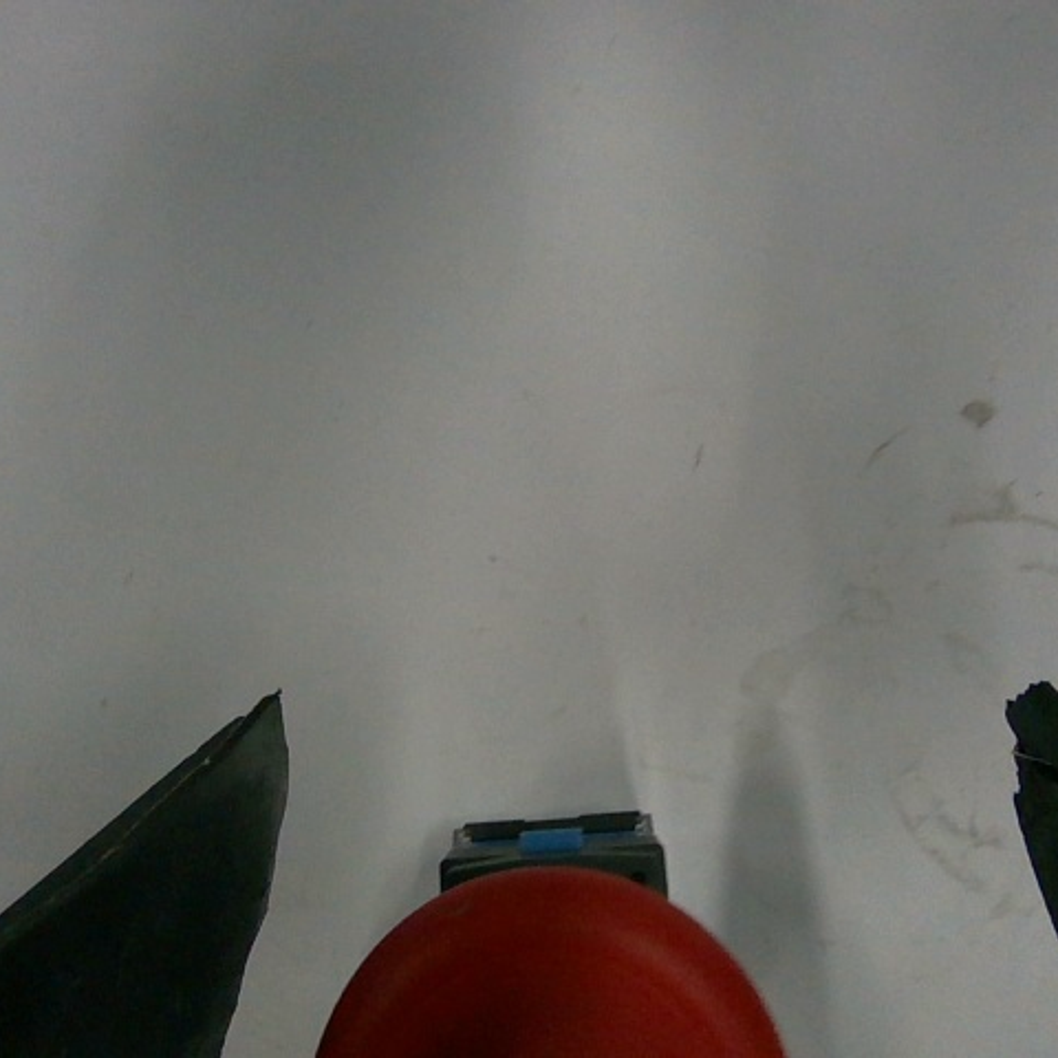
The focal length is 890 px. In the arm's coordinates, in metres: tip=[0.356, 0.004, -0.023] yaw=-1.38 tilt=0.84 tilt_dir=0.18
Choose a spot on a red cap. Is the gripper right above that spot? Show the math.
Red cap: pixel (532, 959)
Where the gripper would land: (620, 771)
Offset right in the picture ≈ -0.012 m
Offset up in the picture ≈ -0.019 m
Picture right, in the arm's axes = (cos(yaw), sin(yaw)) = (cos(-1.38), sin(-1.38)) = (0.190, -0.982)
Picture up, in the arm's axes = (-sin(yaw), cos(yaw)) = (0.982, 0.190)
Move = offset right * picture right + offset up * picture up = -0.012 * (0.190, -0.982) + (-0.019) * (0.982, 0.190) = (-0.021, 0.008) m
Goal = tip + move = (0.356, 0.004) + (-0.021, 0.008) = (0.335, 0.012) m
Distance to move = sqrt((-0.021)^2 + 0.008^2) = 0.022 m
Lined up (within 0.02 m)? 0.022 >= 0.02, so no
